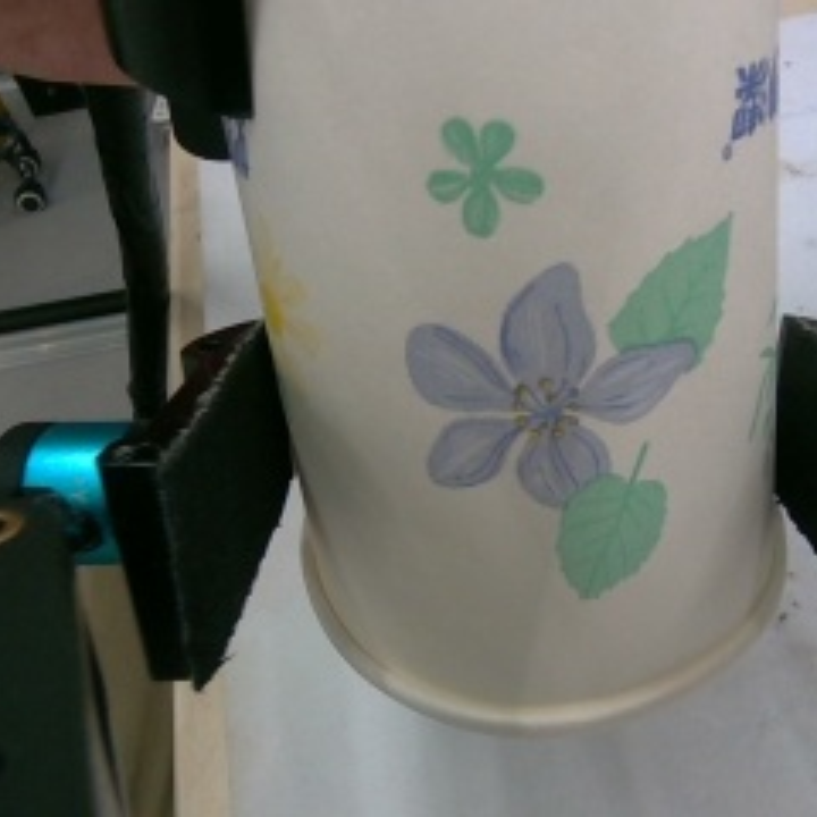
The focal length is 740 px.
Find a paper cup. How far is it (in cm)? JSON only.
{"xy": [508, 154], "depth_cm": 6.7}
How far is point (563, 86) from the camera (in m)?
0.065
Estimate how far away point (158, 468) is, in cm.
7.1
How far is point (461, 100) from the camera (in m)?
0.066
